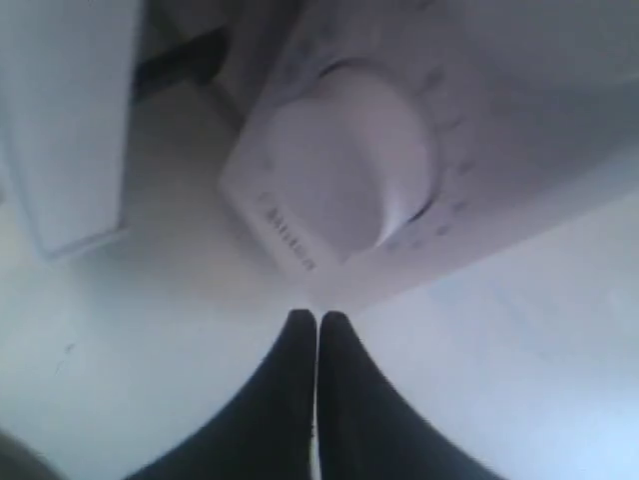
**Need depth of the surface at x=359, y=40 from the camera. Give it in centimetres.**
~12.5cm

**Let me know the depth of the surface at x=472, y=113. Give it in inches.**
~4.6in

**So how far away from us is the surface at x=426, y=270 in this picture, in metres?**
~0.163m

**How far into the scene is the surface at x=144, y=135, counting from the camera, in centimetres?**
~24.9cm

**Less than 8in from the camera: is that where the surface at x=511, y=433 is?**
no

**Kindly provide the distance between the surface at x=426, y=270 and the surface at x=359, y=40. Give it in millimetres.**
~77mm

